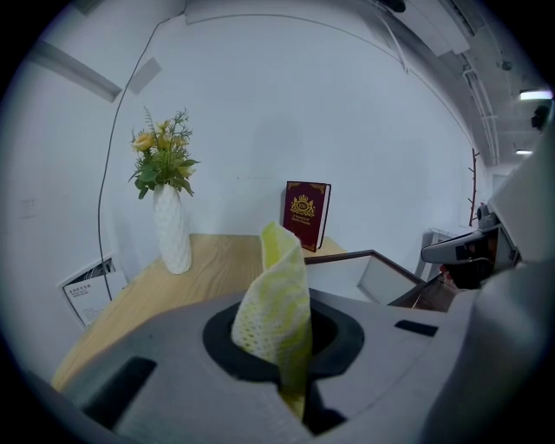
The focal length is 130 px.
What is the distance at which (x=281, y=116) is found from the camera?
0.44 metres

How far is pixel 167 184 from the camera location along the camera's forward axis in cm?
20.8

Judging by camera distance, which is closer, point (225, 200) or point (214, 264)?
point (214, 264)

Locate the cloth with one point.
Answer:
(278, 298)

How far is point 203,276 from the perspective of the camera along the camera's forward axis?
265mm

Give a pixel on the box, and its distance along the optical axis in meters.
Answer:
(368, 270), 0.231 meters

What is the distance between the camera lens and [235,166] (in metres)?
0.47

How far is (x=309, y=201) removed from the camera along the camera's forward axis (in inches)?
16.03

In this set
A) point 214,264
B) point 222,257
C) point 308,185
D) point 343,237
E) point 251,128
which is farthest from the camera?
point 343,237

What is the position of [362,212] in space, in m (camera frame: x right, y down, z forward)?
(0.413, -0.039, 0.564)

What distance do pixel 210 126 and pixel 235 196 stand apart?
12.09 inches

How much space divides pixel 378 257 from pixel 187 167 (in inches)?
17.15

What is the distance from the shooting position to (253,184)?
48.9 centimetres

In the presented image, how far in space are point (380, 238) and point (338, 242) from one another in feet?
0.93

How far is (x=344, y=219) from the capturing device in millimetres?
560

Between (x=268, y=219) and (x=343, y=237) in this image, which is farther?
(x=343, y=237)

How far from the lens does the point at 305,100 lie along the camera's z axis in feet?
1.41

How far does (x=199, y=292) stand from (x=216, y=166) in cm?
43.2

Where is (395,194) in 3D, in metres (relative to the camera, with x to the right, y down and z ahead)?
(0.646, -0.144, 0.567)
